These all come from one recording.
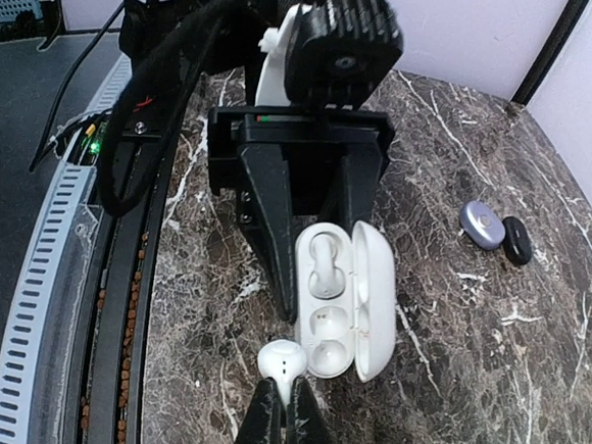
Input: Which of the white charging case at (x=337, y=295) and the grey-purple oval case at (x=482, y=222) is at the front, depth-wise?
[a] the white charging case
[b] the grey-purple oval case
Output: [a]
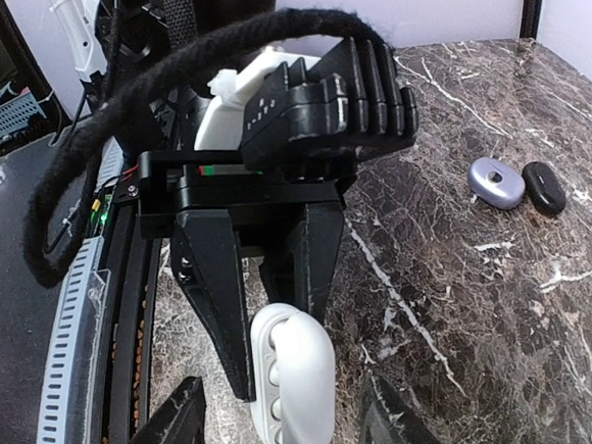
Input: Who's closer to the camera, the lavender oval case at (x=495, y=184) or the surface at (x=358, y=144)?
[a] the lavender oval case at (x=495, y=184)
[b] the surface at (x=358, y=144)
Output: [b]
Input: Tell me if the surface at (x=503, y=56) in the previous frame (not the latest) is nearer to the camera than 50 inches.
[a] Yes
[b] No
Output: [a]
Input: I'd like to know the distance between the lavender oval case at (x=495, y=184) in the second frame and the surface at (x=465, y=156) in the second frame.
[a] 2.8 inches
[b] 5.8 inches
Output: [a]
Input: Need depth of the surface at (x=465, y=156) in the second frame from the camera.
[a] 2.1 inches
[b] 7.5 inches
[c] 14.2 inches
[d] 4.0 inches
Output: [c]
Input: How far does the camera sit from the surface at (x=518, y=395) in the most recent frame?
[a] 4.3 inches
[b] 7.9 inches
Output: [b]
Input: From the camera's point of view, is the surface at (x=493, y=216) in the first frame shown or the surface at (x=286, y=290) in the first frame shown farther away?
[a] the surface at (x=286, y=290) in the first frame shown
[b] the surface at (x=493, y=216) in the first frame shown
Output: [b]
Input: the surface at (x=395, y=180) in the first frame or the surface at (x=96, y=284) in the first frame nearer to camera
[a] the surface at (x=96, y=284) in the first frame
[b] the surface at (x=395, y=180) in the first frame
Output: [a]
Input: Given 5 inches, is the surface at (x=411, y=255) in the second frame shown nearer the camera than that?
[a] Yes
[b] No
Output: [b]
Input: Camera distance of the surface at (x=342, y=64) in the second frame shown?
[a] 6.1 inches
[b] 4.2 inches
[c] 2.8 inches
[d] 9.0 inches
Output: [c]
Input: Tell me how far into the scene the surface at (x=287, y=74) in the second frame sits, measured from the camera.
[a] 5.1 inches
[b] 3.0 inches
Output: [b]
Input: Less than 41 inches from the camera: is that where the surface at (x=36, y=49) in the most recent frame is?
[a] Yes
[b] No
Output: [a]
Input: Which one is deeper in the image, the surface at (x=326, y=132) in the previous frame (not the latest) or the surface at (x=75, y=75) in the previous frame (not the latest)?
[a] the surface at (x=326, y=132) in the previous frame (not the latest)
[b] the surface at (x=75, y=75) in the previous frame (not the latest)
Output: [b]
